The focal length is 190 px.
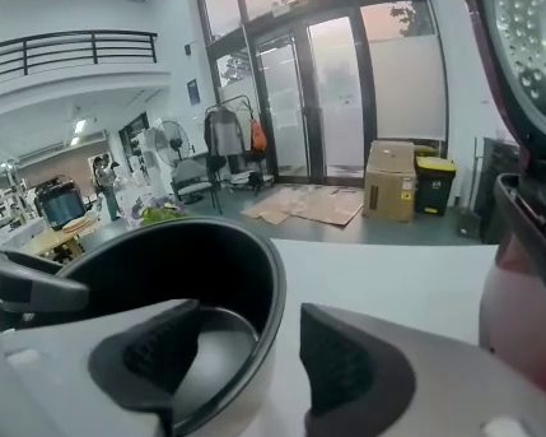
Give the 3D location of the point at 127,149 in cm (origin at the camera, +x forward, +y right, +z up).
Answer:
(468.5, -442.3, 212.6)

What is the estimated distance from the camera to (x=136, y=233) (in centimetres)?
19.9

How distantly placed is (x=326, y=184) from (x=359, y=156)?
64.7 centimetres

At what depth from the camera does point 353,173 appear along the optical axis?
2.67m

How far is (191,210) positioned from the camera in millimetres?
2745

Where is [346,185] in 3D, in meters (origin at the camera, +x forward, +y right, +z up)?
(2.755, 1.093, 0.478)

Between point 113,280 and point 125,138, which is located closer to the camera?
point 113,280

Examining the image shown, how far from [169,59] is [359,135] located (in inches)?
150.53

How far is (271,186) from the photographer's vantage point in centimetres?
322.8

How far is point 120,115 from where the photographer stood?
12.742 feet

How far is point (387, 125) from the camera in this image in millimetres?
2146

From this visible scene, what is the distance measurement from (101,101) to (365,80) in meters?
4.62

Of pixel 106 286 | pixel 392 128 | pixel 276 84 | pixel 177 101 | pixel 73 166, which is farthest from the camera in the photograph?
pixel 73 166

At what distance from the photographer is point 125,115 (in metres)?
3.98

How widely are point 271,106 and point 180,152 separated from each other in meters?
1.67

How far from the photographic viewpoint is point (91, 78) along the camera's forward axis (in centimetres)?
182.1

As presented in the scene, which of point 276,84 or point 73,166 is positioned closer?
point 276,84

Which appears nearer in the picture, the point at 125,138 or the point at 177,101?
the point at 177,101

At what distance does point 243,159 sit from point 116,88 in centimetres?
277.1

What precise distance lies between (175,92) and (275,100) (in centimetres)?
220.9

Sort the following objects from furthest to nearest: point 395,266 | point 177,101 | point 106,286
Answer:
1. point 177,101
2. point 395,266
3. point 106,286

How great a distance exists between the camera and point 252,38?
2298 mm

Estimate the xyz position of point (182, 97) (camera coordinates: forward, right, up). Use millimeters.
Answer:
(3121, -1735, 2410)
